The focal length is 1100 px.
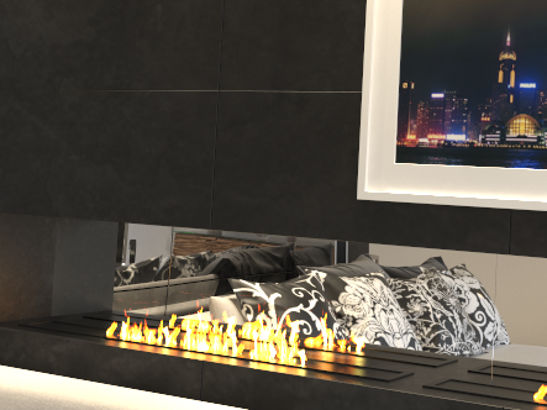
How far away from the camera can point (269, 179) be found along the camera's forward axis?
332cm

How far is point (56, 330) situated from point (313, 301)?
3.03ft

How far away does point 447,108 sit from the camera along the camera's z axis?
3.02 metres

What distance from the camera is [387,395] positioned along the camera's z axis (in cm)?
312

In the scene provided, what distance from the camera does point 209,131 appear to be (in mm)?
3439

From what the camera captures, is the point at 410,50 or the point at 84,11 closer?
the point at 410,50

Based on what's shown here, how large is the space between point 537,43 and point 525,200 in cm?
42

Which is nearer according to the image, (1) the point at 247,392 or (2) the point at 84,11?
(1) the point at 247,392

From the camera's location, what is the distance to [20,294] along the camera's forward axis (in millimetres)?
4113

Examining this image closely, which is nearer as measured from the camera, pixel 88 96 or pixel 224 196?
pixel 224 196

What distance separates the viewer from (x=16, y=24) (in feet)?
12.7

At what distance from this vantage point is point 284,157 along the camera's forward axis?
3298mm

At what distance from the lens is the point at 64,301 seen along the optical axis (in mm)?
4227

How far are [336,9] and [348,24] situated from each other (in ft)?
0.21

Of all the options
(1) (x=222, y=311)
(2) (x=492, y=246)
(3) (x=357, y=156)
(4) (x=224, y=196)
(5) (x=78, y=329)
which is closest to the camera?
(2) (x=492, y=246)

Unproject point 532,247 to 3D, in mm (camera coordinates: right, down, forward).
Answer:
(686, 112, 2900)

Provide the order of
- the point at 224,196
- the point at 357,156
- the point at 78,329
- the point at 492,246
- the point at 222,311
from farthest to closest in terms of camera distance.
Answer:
the point at 78,329
the point at 222,311
the point at 224,196
the point at 357,156
the point at 492,246

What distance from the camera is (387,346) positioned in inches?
139

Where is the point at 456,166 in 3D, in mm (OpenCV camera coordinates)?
(501, -107, 2995)

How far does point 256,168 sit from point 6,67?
1.12 m

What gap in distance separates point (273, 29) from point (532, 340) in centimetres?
121

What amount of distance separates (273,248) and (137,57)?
31.2 inches

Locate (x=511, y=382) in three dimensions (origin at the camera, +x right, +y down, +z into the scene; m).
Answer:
(0.71, 0.53, 3.32)
